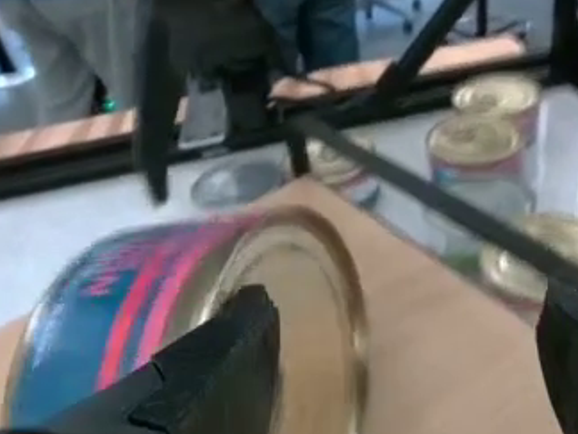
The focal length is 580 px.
Looking through the camera, pixel column 412, row 79 is about 0.629 meters away.
Looking through the camera, pixel column 503, row 393 is about 0.164 meters away.
Looking through the camera, pixel column 462, row 299 is about 0.199 meters away.
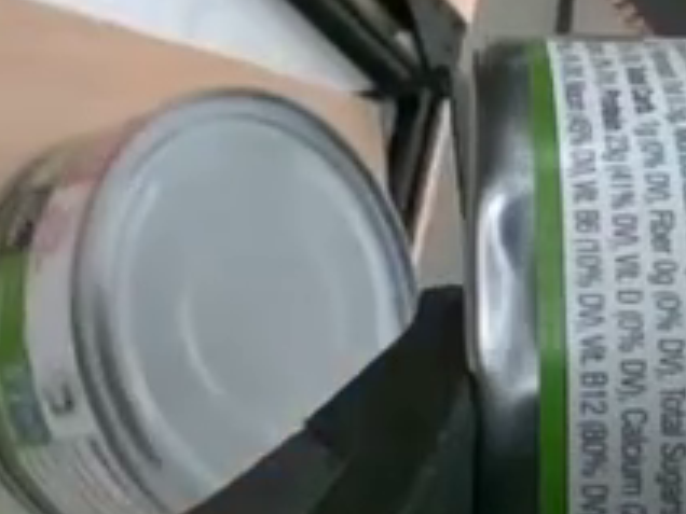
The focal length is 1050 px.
Looking through the camera, pixel column 150, row 308 is about 0.180 meters away.
Looking through the camera, pixel column 257, row 234 is about 0.201 meters away.
Looking through the camera, pixel column 548, row 438 is about 0.085 meters away.
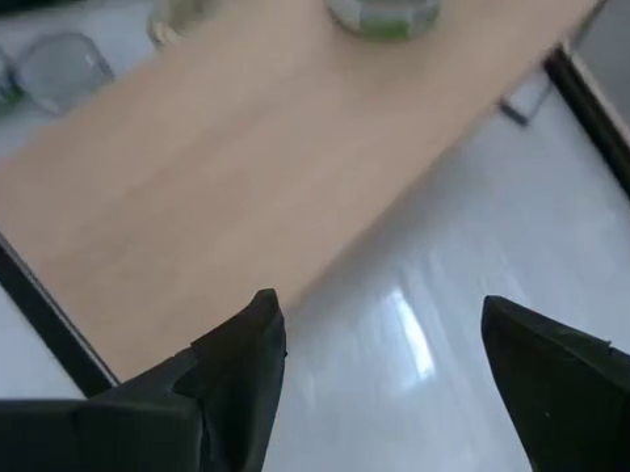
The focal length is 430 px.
Looking through the camera, pixel column 126, row 374 is about 0.214 meters away.
Looking through the camera, pixel column 587, row 430 is about 0.064 meters away.
Looking through the camera, pixel column 204, row 143 is about 0.268 meters away.
